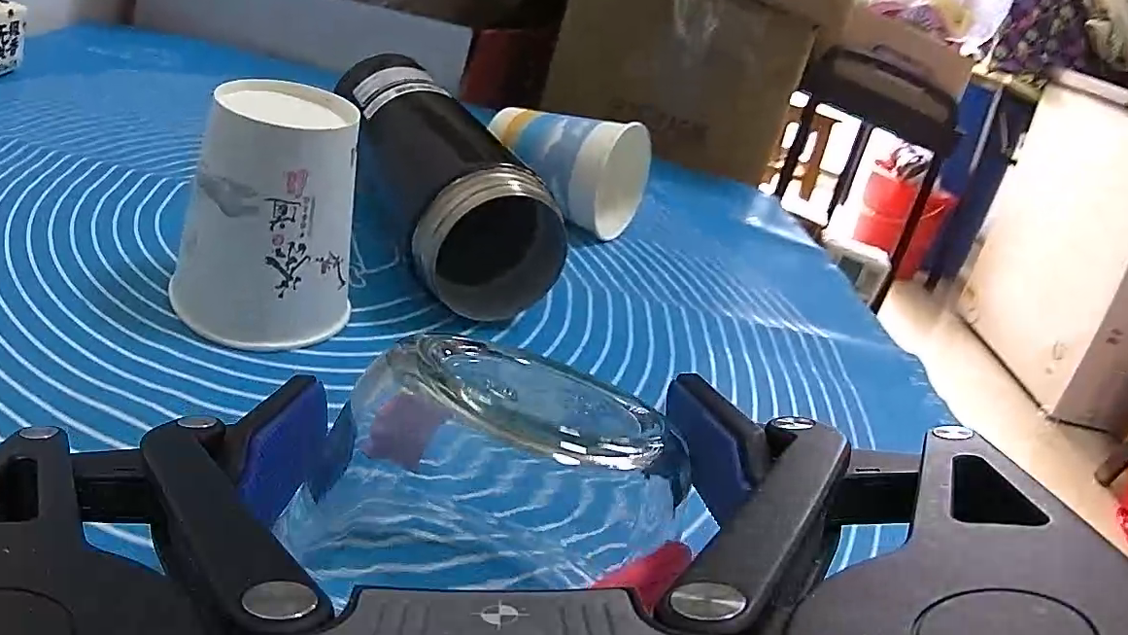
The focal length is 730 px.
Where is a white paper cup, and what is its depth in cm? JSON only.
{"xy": [261, 274], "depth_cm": 22.7}
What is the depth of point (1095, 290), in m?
1.353
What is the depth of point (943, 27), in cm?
69.3
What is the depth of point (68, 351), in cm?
20.0
